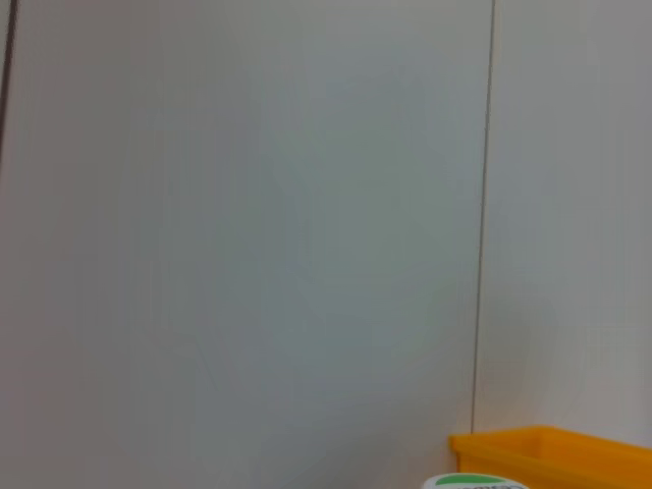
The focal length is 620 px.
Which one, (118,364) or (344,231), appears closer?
(118,364)

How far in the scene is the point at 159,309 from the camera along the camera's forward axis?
1.208ft

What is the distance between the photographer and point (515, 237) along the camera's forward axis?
592 millimetres

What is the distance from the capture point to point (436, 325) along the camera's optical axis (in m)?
0.519

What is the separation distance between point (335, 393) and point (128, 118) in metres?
0.235

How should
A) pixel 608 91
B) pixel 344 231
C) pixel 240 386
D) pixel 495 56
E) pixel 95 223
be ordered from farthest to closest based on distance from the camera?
pixel 608 91
pixel 495 56
pixel 344 231
pixel 240 386
pixel 95 223

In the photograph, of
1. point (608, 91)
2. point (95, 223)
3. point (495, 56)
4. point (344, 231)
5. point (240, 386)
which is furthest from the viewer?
point (608, 91)

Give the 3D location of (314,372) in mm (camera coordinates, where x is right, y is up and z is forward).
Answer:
(-3, -88, 437)

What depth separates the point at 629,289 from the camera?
736 mm

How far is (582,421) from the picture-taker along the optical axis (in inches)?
26.29

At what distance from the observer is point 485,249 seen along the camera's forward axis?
56.2cm

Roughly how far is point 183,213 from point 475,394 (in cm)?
31.8

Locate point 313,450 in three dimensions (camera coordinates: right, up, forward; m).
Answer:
(-0.004, -0.143, 0.435)

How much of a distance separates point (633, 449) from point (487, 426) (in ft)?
0.397

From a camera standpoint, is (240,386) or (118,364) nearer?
(118,364)

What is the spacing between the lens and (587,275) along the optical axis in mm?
674

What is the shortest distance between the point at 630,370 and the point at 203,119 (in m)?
0.604

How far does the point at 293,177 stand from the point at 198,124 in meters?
0.077

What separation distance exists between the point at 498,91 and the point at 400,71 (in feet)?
0.422

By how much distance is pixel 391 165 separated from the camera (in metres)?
0.489

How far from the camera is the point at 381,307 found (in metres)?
0.479

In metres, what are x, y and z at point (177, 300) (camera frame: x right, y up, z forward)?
(-0.085, -0.032, 0.375)
